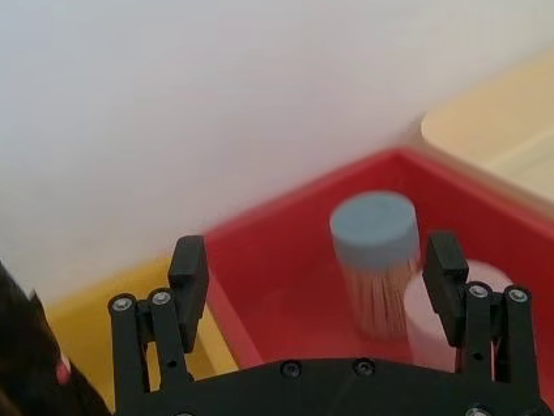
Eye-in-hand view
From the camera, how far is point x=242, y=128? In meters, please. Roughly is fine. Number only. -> 0.36
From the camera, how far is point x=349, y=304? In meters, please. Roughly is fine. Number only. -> 0.37
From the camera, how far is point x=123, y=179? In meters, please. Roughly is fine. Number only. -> 0.33
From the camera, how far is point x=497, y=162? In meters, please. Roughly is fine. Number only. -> 0.45
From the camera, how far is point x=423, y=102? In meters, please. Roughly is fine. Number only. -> 0.42
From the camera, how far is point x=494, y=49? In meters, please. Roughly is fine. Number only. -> 0.43
